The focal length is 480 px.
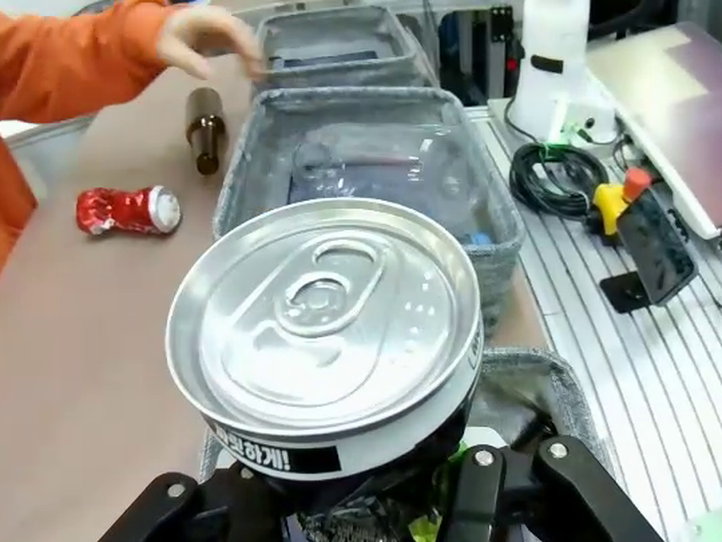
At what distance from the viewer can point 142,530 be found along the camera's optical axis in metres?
0.08

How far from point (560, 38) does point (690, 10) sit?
296.9 cm

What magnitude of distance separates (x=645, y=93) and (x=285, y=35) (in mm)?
695

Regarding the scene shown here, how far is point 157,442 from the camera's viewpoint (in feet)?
1.08

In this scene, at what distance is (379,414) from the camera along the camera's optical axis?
0.08m

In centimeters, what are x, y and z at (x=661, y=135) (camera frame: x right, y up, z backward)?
(52.9, 23.8, -71.5)

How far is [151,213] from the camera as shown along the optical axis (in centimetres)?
46.8

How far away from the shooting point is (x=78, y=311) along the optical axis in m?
0.43

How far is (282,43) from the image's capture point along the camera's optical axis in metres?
0.79

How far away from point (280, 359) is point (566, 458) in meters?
0.07

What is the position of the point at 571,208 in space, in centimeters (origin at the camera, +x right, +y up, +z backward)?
(31.3, 9.4, -66.9)

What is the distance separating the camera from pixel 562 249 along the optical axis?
0.63 meters

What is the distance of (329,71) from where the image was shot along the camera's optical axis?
1.871 feet

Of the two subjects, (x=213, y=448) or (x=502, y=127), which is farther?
(x=502, y=127)

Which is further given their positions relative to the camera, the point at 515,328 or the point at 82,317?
the point at 82,317

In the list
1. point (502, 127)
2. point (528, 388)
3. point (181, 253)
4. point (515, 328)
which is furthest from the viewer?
point (502, 127)

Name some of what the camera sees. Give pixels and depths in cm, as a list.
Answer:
- black can (329, 317): 10.0 cm

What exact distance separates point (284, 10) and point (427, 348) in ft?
5.67
